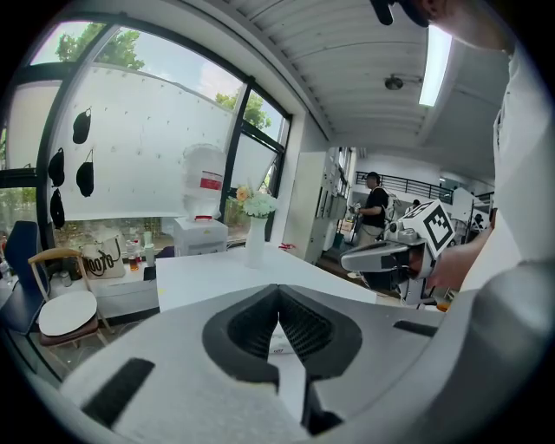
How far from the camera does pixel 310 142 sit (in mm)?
2099

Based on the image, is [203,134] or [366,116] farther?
[366,116]

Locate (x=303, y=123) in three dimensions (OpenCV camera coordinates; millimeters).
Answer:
(430, -1571, 1807)

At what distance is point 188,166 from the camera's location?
2.166 feet

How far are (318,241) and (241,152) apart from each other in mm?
1779

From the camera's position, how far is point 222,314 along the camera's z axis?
6.1cm

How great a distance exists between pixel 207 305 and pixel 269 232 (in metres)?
2.124

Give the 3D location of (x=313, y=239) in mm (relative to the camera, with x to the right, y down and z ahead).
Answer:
(542, 284, 1907)

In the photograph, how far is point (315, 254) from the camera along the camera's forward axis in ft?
7.047

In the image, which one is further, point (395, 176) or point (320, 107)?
point (395, 176)

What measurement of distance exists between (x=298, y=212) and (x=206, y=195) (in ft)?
4.488

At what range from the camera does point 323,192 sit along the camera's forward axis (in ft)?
5.813

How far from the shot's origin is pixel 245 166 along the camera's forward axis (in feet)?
5.298

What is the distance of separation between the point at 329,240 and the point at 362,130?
8.263ft

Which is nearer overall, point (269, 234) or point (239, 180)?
point (239, 180)

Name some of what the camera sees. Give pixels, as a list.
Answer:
- person [375, 206]

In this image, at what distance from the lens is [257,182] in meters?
1.859

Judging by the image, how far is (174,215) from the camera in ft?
3.515
